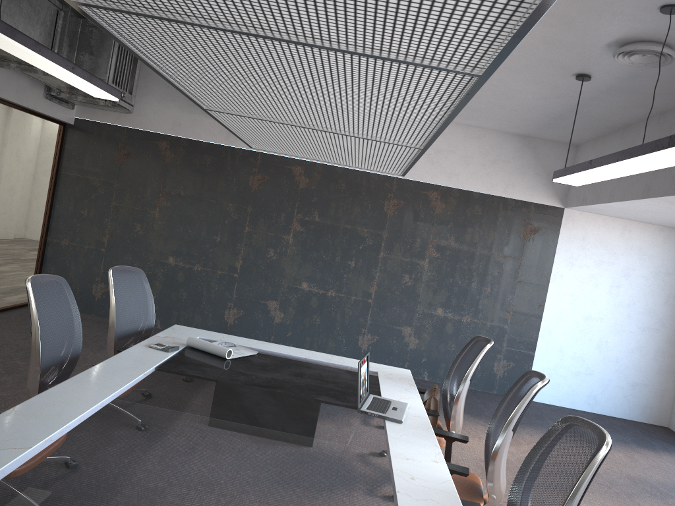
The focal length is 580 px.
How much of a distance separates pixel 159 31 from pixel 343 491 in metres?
1.84

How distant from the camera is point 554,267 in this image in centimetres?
756

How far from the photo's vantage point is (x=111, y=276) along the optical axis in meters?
4.18

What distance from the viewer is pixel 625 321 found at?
755 centimetres

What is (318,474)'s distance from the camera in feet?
7.77

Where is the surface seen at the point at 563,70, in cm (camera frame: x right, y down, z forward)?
(184, -149, 476)

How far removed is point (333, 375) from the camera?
3.99m

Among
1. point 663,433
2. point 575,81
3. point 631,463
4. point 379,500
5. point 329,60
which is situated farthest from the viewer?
point 663,433

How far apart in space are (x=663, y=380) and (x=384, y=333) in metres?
3.65

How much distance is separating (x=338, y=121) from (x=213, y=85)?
2.31 feet

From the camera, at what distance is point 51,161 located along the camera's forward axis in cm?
757

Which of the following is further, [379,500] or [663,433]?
[663,433]

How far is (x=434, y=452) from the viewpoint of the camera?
9.41 ft

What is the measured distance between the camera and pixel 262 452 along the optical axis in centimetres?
249

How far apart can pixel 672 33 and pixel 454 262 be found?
421 cm

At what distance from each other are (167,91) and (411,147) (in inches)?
204

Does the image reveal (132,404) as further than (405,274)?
No

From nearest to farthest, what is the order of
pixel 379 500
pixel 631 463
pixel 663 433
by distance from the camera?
pixel 379 500 → pixel 631 463 → pixel 663 433

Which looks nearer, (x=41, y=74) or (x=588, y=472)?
(x=588, y=472)

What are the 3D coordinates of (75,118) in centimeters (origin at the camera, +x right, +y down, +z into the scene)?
(-345, -177, 769)

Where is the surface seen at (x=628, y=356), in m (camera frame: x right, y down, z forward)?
(3.77, 1.34, 7.57)

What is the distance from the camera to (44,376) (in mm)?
3234

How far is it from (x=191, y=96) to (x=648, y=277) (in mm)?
6574
